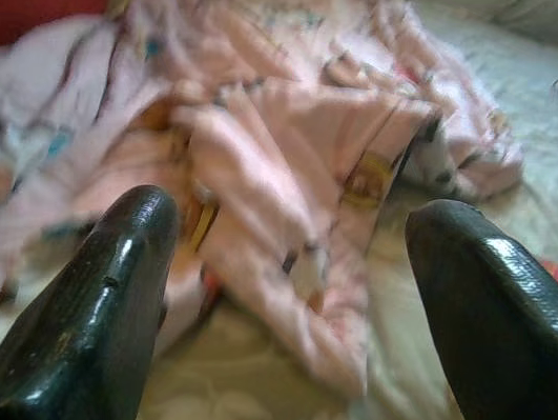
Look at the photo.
the point at 302,0 distance from viewpoint (cm): 99.0
the point at 177,79 range from camera (cm): 56.9
which farther the point at 270,68 or the pink blanket located at 268,141: point at 270,68
